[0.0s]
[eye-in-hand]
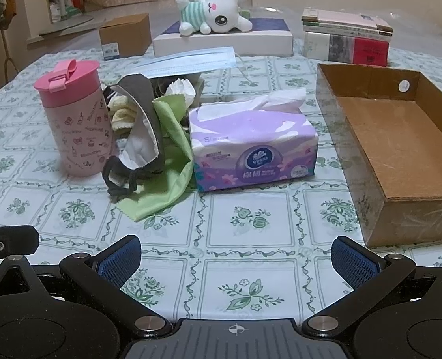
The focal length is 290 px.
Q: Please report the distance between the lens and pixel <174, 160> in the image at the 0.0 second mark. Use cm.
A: 35.3 cm
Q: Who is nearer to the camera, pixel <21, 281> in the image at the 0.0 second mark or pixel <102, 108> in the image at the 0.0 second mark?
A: pixel <21, 281> in the image at the 0.0 second mark
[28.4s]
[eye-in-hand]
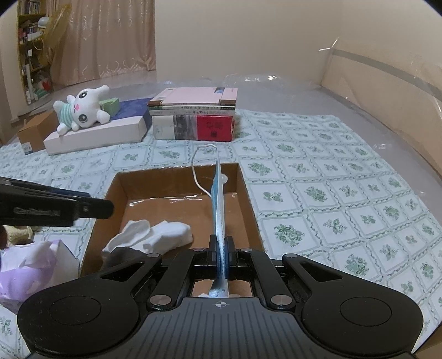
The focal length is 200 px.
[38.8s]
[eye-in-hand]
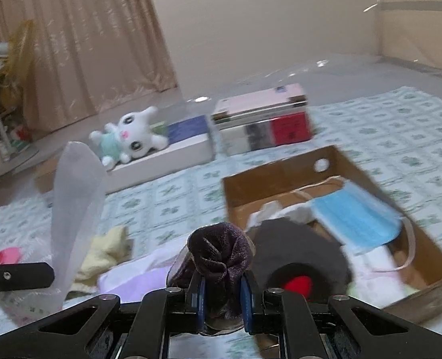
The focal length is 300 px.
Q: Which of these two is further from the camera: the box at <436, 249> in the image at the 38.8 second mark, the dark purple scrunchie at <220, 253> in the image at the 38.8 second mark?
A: the box
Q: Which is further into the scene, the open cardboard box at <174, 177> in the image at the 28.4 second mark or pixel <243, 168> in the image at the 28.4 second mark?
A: pixel <243, 168> in the image at the 28.4 second mark
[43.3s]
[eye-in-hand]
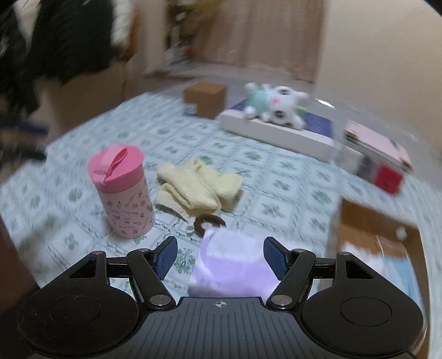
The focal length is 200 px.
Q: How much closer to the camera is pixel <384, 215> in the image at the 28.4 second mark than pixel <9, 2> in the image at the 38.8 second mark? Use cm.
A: 134.4 cm
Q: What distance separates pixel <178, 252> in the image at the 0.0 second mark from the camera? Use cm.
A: 27.6 cm
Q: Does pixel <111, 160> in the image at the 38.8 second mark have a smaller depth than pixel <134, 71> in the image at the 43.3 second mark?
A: yes
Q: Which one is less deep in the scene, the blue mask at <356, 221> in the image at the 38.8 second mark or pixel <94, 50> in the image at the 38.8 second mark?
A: the blue mask at <356, 221> in the image at the 38.8 second mark
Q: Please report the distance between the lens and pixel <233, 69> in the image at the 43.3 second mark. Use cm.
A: 177.8 cm
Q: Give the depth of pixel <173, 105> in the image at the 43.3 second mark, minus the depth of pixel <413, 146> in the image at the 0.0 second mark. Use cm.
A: 43.4 cm
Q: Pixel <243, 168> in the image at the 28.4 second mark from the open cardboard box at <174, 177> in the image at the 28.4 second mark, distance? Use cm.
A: 16.3 cm
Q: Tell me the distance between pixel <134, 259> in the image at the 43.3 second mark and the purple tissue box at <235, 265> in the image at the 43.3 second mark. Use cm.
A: 17.0 cm
